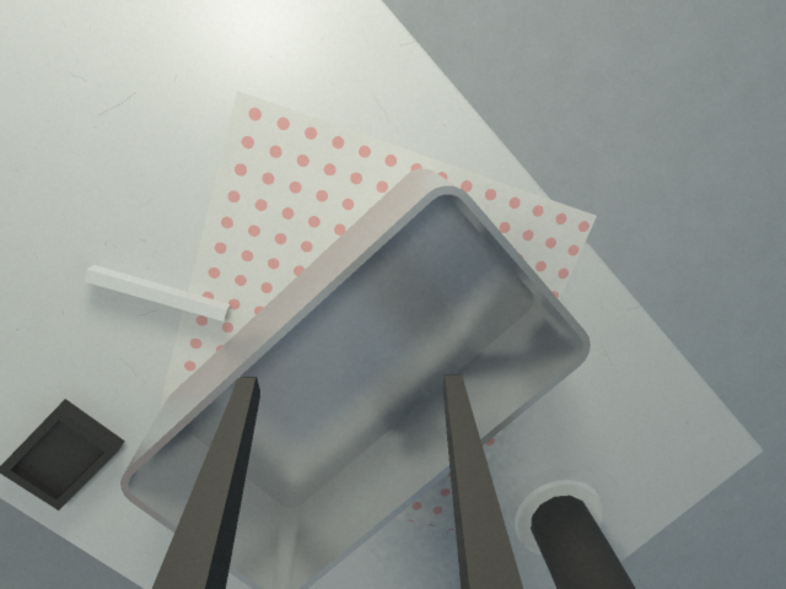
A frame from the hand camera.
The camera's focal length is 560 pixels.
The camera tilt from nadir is 19 deg.
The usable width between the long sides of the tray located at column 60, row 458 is 5 centimetres.
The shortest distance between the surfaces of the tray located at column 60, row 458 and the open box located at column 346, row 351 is 5 centimetres.
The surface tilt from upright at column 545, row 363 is 0 deg.
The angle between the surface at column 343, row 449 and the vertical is 90 deg.
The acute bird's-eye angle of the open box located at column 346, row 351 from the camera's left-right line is 42 deg.
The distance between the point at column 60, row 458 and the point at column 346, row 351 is 27 centimetres.
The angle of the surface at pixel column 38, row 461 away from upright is 90 deg.
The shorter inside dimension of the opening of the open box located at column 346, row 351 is 15 centimetres.
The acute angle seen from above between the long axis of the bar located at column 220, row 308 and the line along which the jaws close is 20 deg.
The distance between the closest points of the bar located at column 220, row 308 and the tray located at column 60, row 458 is 11 centimetres.
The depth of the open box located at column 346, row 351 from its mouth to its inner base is 10 centimetres.
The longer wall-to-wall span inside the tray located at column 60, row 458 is 7 centimetres.
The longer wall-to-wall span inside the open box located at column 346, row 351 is 30 centimetres.
